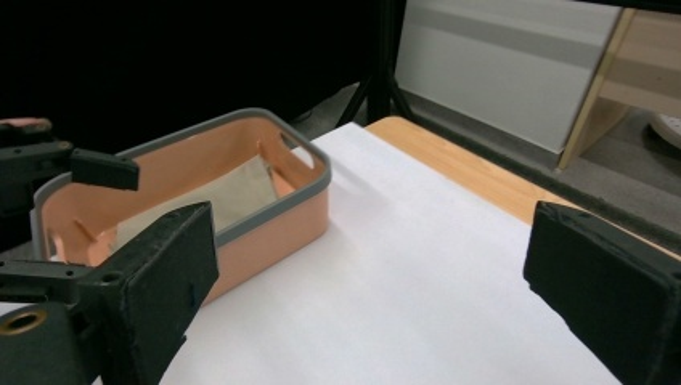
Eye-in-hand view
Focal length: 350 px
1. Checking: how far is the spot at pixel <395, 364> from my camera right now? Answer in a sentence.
From the lens, the spot at pixel <395, 364> is about 29.2 centimetres away.
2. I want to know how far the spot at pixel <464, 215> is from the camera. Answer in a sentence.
The camera depth at the spot at pixel <464, 215> is 41.3 centimetres.
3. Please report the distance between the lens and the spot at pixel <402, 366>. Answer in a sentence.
The range from the camera to the spot at pixel <402, 366> is 29.0 centimetres.
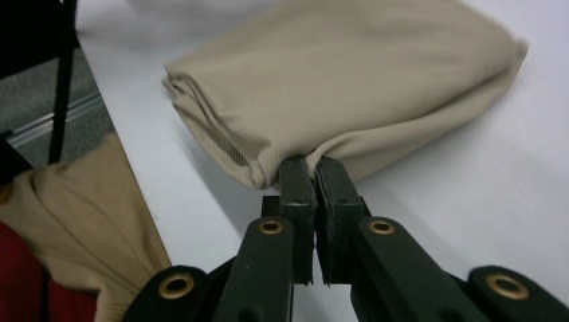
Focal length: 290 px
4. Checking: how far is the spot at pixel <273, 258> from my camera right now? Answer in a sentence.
From the lens, the spot at pixel <273, 258> is about 6.0 centimetres away.
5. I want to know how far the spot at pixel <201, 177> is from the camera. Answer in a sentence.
The camera depth at the spot at pixel <201, 177> is 16.0 centimetres.
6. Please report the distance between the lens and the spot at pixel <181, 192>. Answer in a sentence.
The range from the camera to the spot at pixel <181, 192> is 15.6 centimetres.
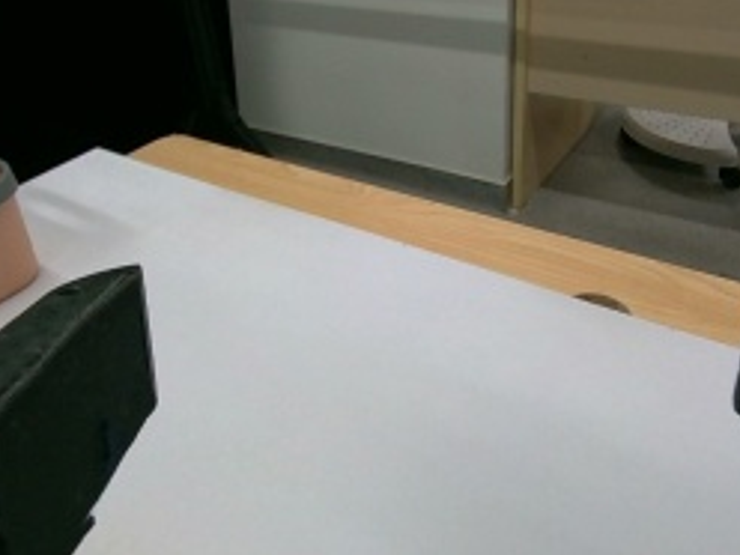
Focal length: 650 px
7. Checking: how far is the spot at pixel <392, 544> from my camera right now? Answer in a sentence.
From the lens, the spot at pixel <392, 544> is about 30.6 centimetres away.
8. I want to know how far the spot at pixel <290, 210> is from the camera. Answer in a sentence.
The camera depth at the spot at pixel <290, 210> is 56.4 centimetres.
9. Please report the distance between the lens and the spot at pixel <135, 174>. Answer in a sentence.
The range from the camera to the spot at pixel <135, 174> is 64.7 centimetres.
